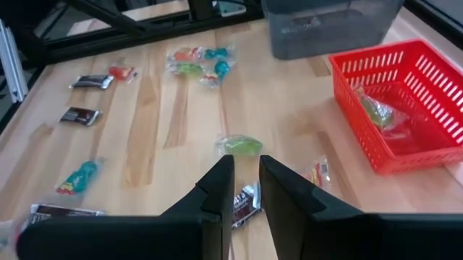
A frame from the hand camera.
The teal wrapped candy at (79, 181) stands 0.8 inches high.
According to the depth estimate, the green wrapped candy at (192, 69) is 15.9 inches from the camera.
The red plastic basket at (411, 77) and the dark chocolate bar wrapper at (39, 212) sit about 18.3 inches from each other.
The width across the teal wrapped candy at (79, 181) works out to 1.0 inches.
